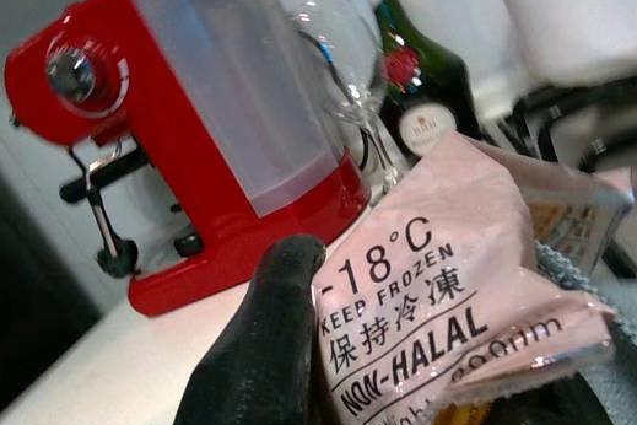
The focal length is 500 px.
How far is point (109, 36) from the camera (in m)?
0.395
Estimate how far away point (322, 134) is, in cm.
46.6
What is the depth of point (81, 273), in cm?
79.5
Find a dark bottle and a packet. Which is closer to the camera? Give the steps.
Dark bottle: pixel (428, 105), depth: about 46.4 cm
Packet: pixel (440, 323), depth: about 5.8 cm
Comparison: 5.8 < 46.4
Closer to the camera: packet
